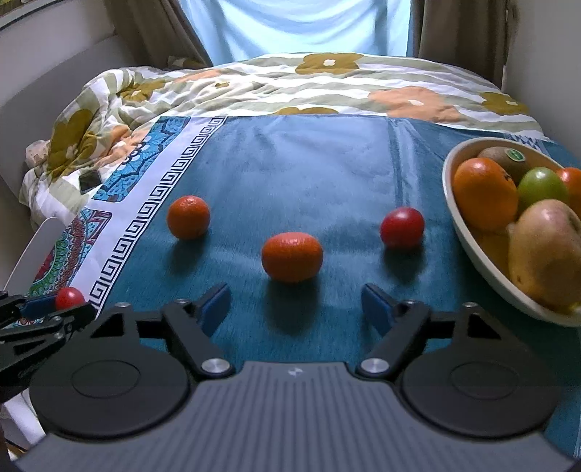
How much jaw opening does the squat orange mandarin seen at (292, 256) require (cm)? 3.9
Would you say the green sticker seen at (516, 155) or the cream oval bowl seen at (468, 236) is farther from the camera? green sticker
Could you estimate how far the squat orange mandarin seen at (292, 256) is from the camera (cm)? 16.2
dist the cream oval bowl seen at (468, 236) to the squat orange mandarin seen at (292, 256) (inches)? 4.4
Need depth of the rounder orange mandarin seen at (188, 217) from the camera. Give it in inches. 7.7
